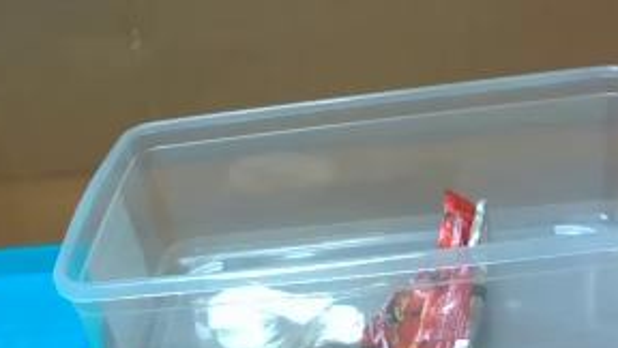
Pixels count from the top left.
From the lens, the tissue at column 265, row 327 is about 30 centimeters away.
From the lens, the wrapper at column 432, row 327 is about 30 centimeters away.
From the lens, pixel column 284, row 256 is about 47 centimeters away.
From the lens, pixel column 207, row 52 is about 59 centimeters away.
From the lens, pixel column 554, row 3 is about 58 centimeters away.
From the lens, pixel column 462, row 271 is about 27 centimeters away.
